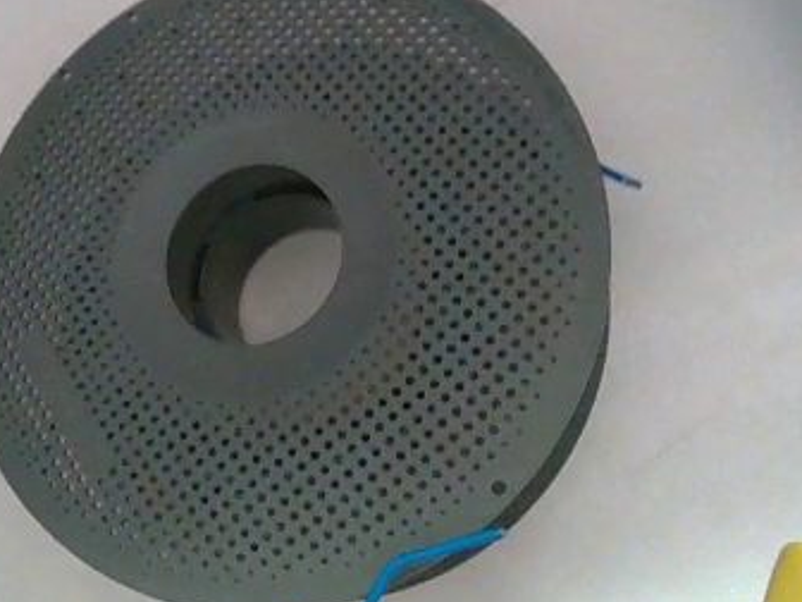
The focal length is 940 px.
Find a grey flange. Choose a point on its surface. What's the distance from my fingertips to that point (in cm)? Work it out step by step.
Where the fingertips would meet: at (289, 596), depth ≈ 9.4 cm
Grey flange: at (280, 94), depth ≈ 28.3 cm
Ahead = object depth − fingertip depth = 28.3 − 9.4 = 18.9 cm
Right of the fingertips ≈ 0.1 cm
Down from the fingertips ≈ -8.1 cm
Distance = √(ahead² + right² + down²) = √(18.9² + 0.1² + (-8.1)²) = 20.6 cm
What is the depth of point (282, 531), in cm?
24.7
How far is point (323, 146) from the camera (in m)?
0.275
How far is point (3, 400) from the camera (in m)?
0.280
